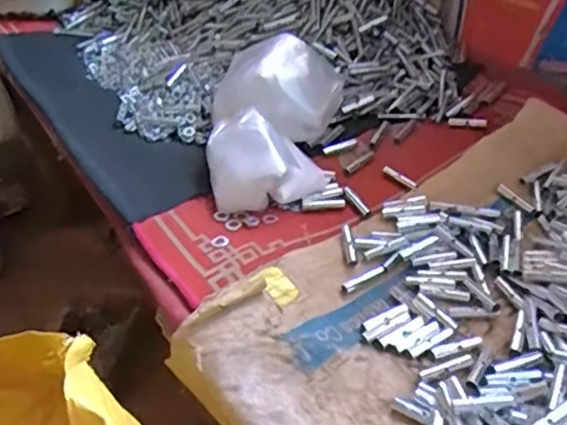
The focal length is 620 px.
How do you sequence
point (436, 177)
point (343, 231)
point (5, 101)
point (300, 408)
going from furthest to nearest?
1. point (5, 101)
2. point (436, 177)
3. point (343, 231)
4. point (300, 408)

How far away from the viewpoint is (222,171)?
1.981 ft

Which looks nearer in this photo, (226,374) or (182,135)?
(226,374)

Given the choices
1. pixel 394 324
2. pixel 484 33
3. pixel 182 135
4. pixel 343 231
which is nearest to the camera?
pixel 394 324

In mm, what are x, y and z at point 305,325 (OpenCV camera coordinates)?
(18, 91, 496)

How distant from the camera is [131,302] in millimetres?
1051

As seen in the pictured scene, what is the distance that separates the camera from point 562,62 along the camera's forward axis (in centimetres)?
70.3

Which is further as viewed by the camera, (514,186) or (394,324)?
(514,186)

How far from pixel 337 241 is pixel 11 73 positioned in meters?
0.530

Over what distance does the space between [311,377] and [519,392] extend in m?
0.151

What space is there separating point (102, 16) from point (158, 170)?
347mm

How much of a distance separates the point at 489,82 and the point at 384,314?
0.389 meters

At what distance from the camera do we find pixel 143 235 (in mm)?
571

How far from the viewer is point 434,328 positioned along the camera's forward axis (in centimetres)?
50.0

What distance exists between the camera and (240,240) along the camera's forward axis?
0.570 meters

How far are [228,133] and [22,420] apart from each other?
320mm

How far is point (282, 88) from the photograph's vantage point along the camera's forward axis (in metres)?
0.649

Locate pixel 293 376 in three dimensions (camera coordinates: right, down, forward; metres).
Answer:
(0.008, 0.124, 0.467)

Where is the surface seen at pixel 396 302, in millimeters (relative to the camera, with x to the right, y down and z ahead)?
(96, 77, 520)

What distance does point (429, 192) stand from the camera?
0.621 metres

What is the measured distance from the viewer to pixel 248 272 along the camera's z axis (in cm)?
53.7

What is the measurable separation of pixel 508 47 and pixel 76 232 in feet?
2.860

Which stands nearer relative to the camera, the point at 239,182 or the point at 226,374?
the point at 226,374
